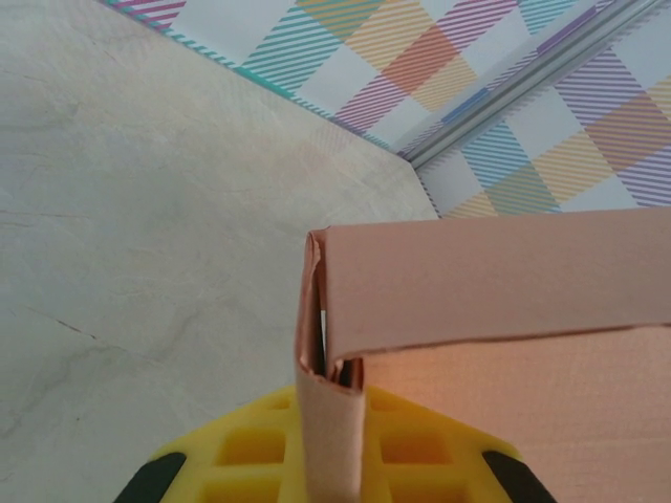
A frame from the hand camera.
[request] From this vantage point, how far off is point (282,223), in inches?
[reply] 13.5 in from the camera.
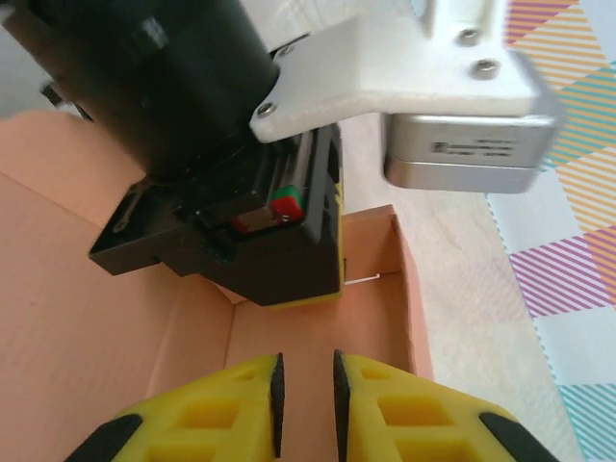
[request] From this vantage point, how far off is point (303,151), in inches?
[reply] 4.3 in from the camera.
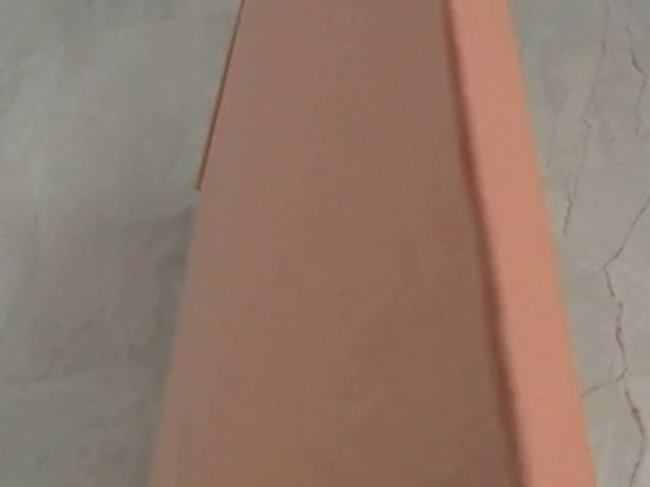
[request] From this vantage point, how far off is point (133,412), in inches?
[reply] 7.7 in from the camera.
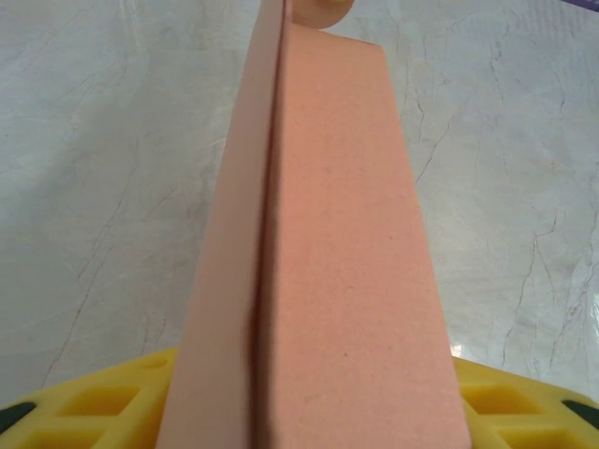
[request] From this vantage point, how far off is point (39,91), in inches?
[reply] 8.8 in from the camera.
